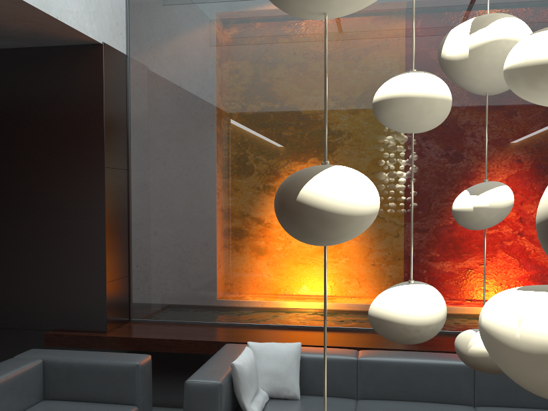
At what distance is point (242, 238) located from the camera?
5.17 m

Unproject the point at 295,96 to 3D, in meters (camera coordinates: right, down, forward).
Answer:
(0.19, -0.93, 5.08)

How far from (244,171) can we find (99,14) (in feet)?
5.71

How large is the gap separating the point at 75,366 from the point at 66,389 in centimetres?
17

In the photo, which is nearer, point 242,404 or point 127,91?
point 242,404

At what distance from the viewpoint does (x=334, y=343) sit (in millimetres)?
4542

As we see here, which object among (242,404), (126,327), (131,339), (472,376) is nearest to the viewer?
(242,404)

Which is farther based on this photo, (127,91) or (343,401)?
(127,91)

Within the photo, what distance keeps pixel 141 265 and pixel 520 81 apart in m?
5.15

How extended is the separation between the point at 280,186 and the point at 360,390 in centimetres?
375

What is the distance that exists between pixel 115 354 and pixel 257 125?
2.27 m

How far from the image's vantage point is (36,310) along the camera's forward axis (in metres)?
5.02

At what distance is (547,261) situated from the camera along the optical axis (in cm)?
472

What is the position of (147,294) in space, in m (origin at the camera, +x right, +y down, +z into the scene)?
(-1.15, 0.81, 5.34)

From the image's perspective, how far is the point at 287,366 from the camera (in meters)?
3.88

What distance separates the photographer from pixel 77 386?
3.88m

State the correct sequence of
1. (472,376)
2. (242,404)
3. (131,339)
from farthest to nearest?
1. (131,339)
2. (472,376)
3. (242,404)

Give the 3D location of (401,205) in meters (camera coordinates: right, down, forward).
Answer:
(1.07, 0.00, 4.92)

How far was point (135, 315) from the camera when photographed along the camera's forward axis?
17.6 ft

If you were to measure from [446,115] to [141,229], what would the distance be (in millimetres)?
4969

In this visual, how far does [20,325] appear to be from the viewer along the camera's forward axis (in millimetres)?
5049

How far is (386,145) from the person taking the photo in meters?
4.94

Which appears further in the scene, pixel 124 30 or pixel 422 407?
pixel 124 30
